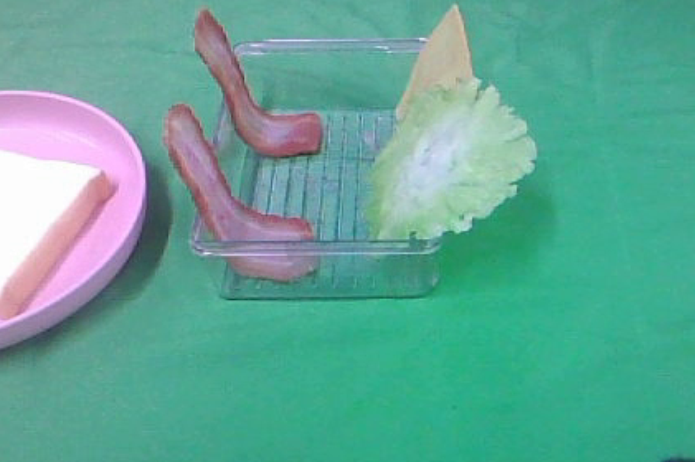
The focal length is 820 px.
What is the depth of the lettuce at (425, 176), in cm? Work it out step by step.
Physical size ~ 10.1 cm
Edge pixels: (368, 222), (510, 109)
Size in the image = sqrt((510 - 368)**2 + (222 - 109)**2) = 181 px
Depth = focal length * physical size / size in the image = 820 * 10.1 / 181 = 45.8 cm
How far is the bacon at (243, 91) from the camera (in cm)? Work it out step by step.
Physical size ~ 9.5 cm
Edge pixels: (194, 44), (306, 152)
Size in the image = sqrt((306 - 194)**2 + (152 - 44)**2) = 156 px
Depth = focal length * physical size / size in the image = 820 * 9.5 / 156 = 49.9 cm
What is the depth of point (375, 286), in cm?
45.2
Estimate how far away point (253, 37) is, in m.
0.632
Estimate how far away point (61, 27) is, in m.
0.641
